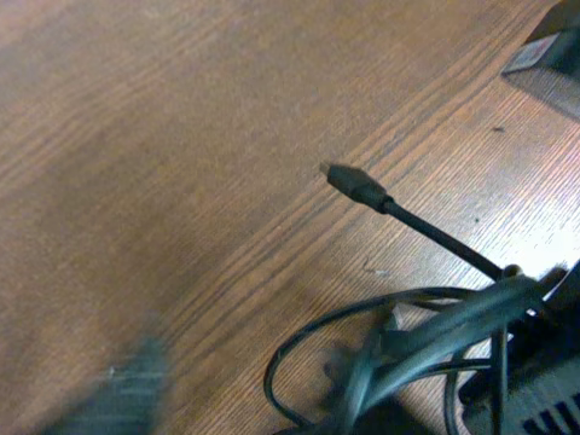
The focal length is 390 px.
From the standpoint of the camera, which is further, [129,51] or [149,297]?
[129,51]

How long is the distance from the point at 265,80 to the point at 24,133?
0.171m

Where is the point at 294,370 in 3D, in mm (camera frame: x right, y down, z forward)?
(2, 86, 221)

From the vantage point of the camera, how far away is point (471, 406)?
0.128 meters

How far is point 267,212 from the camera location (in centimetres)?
25.1

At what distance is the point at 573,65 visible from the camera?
0.099 m

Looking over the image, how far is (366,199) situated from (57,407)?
0.711 ft

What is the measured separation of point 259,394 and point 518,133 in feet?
0.824

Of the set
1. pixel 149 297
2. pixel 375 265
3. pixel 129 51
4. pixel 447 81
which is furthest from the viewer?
pixel 447 81

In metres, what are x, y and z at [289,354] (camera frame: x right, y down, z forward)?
(-0.001, 0.078, 0.223)

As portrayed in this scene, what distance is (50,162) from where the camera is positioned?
0.805 ft

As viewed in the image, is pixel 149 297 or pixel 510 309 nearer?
pixel 510 309

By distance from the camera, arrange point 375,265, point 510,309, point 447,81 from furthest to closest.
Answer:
point 447,81 → point 375,265 → point 510,309

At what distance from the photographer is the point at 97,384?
0.674 feet

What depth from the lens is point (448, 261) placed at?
25.4cm

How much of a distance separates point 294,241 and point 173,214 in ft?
0.256

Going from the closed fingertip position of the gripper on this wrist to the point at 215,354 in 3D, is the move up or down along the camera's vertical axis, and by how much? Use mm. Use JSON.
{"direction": "down", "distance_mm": 44}

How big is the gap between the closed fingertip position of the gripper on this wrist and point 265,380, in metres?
0.135

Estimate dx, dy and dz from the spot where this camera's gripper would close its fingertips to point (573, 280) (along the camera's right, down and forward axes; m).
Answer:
(0.095, -0.015, 0.032)

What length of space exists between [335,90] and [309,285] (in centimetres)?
14.4

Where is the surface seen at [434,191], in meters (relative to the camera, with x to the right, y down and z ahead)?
(0.095, -0.017, 0.269)

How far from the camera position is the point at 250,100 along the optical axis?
0.912ft

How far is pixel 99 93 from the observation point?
0.267m

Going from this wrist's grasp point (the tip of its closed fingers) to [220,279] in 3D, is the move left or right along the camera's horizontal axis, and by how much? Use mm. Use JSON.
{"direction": "left", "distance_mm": 32}

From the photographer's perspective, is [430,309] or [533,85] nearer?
[533,85]

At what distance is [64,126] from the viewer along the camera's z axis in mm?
255
